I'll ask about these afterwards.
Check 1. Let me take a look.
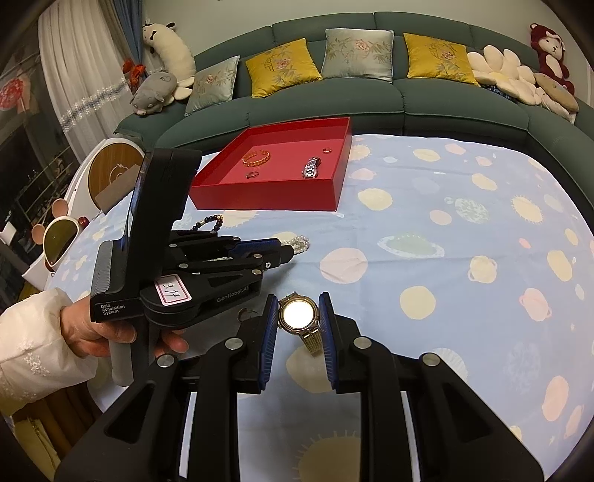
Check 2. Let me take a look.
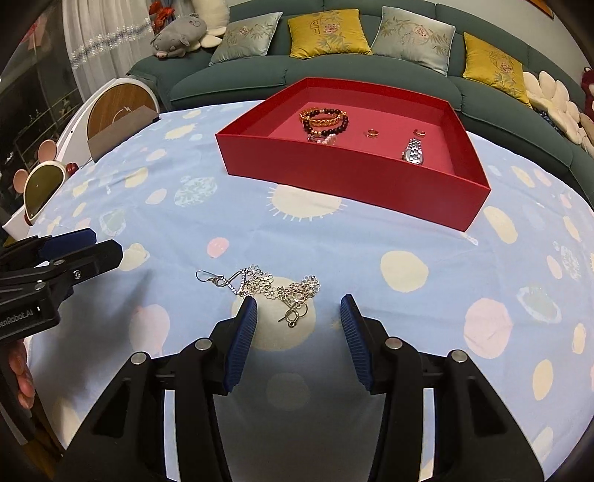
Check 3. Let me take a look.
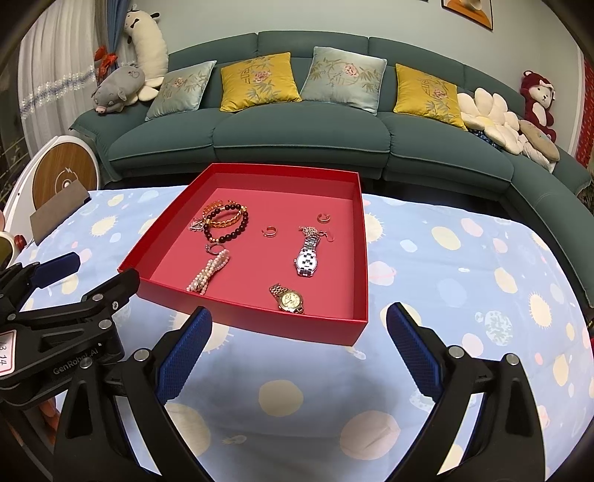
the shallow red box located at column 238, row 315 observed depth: 18 cm
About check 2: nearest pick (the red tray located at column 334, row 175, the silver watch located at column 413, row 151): the red tray
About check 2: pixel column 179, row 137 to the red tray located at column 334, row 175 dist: 30 cm
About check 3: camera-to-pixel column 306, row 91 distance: 103 cm
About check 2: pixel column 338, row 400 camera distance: 10 cm
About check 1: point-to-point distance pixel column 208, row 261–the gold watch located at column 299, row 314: 8 cm
